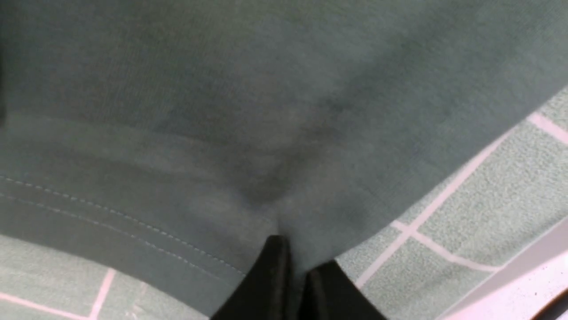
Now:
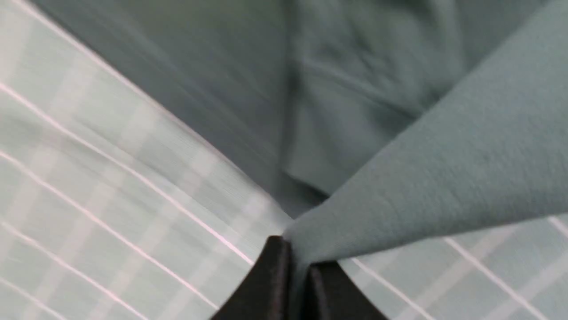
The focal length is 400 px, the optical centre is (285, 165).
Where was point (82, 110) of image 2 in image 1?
out of view
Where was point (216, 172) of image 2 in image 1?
out of view
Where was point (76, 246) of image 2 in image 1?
out of view
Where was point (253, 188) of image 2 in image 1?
out of view
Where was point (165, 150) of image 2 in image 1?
out of view
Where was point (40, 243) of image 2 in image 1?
out of view
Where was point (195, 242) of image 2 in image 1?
out of view
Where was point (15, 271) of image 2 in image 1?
out of view
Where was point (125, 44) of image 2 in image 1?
out of view
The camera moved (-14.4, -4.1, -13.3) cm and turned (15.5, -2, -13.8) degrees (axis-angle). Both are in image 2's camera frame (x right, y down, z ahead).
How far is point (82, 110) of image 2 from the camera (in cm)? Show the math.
In image 1: out of view, so can't triangulate
Depth by eye ≈ 23.8 cm
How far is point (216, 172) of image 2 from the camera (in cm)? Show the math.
In image 1: out of view, so can't triangulate
Depth by eye ≈ 24.4 cm
